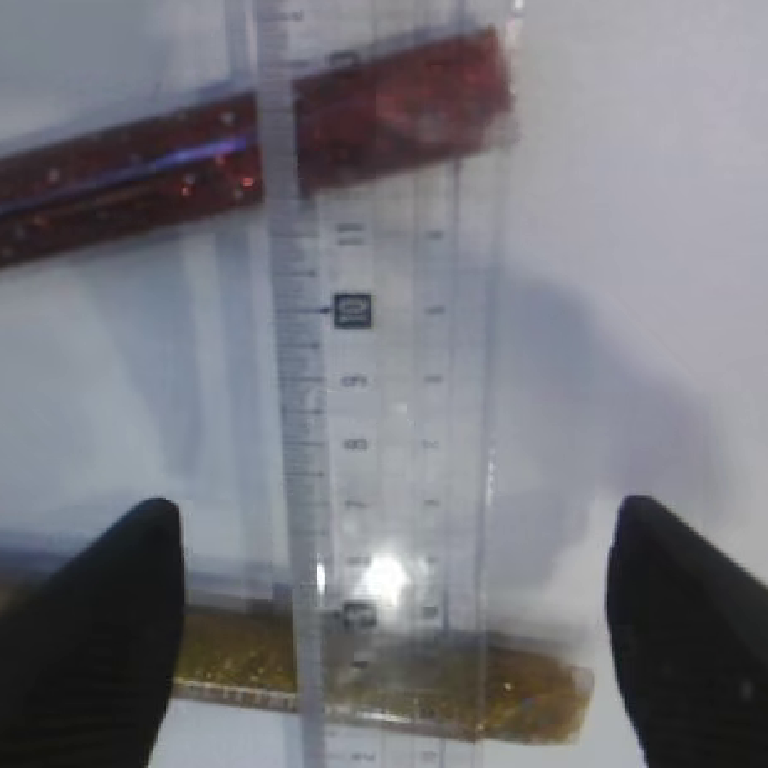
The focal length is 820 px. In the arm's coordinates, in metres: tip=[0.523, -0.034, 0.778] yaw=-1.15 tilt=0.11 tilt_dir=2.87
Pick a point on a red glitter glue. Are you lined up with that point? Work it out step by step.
Red glitter glue: at (181, 155)
Going straight down, the gripper lands at: (399, 538)
Offset right in the picture ≈ -0.027 m
Offset up in the picture ≈ 0.057 m
Picture right, in the arm's axes = (cos(yaw), sin(yaw)) = (cos(-1.15), sin(-1.15)) = (0.408, -0.913)
Picture up, in the arm's axes = (-sin(yaw), cos(yaw)) = (0.913, 0.408)
Move = offset right × picture right + offset up × picture up = -0.027 × (0.408, -0.913) + 0.057 × (0.913, 0.408) = (0.041, 0.048) m
Target = tip + move = (0.523, -0.034) + (0.041, 0.048) = (0.564, 0.014) m
Distance to move = √(0.041² + 0.048²) = 0.063 m
Lined up (within 0.02 m)? 0.063 ≥ 0.02, so no
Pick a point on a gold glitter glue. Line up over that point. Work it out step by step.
Gold glitter glue: at (529, 695)
Going straight down, the gripper lands at: (399, 538)
Offset right in the picture ≈ 0.022 m
Offset up in the picture ≈ -0.033 m
Picture right, in the arm's axes = (cos(yaw), sin(yaw)) = (cos(-1.15), sin(-1.15)) = (0.408, -0.913)
Picture up, in the arm's axes = (-sin(yaw), cos(yaw)) = (0.913, 0.408)
Move = offset right × picture right + offset up × picture up = 0.022 × (0.408, -0.913) + (-0.033) × (0.913, 0.408) = (-0.021, -0.034) m
Target = tip + move = (0.523, -0.034) + (-0.021, -0.034) = (0.502, -0.068) m
Distance to move = √((-0.021)² + (-0.034)²) = 0.040 m
Lined up before the move (within 0.02 m)? 0.040 ≥ 0.02, so no
